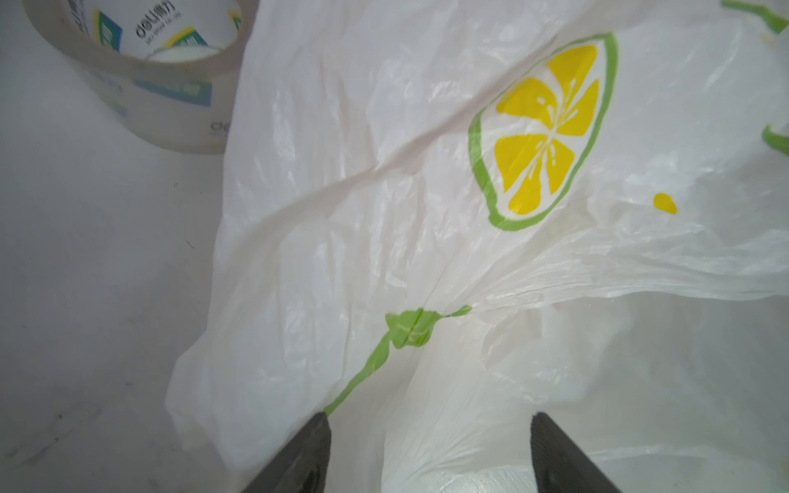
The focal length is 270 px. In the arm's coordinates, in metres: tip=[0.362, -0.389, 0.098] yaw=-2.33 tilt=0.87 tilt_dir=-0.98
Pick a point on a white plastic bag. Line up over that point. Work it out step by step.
White plastic bag: at (499, 160)
Where the gripper would land: (384, 406)
Offset right in the picture: about 0.018 m
Offset up in the picture: about 0.075 m
Picture right, in the arm's axes = (cos(yaw), sin(yaw)) = (cos(-2.33), sin(-2.33)) = (-0.688, -0.725)
Picture up, in the arm's axes = (-sin(yaw), cos(yaw)) = (0.725, -0.688)
Move = offset right * picture right + offset up * picture up = 0.018 * (-0.688, -0.725) + 0.075 * (0.725, -0.688) = (0.042, -0.065) m
New position = tip + move = (0.362, -0.389) + (0.042, -0.065) = (0.404, -0.454) m
Distance to move = sqrt(0.042^2 + (-0.065)^2) = 0.077 m
Already lined up (within 0.02 m)? 0.077 >= 0.02, so no
